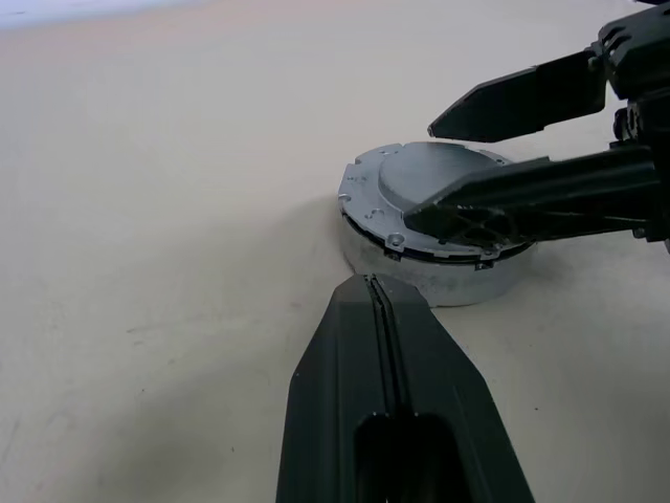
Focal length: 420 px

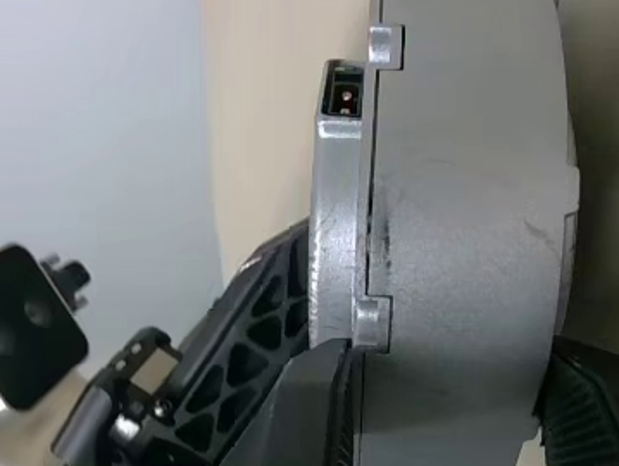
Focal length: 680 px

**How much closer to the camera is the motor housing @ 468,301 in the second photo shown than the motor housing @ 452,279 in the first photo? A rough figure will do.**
3 inches

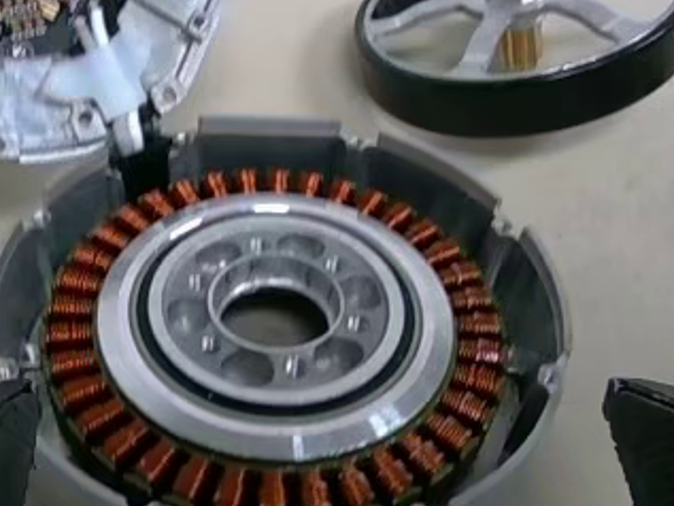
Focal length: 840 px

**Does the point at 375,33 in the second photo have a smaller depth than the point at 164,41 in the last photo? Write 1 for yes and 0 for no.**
1

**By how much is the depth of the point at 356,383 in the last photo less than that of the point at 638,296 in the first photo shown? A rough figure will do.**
2 inches

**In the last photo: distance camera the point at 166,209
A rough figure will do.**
6 inches

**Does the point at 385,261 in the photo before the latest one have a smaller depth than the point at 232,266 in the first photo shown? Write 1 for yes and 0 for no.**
1

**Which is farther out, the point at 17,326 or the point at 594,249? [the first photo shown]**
the point at 594,249

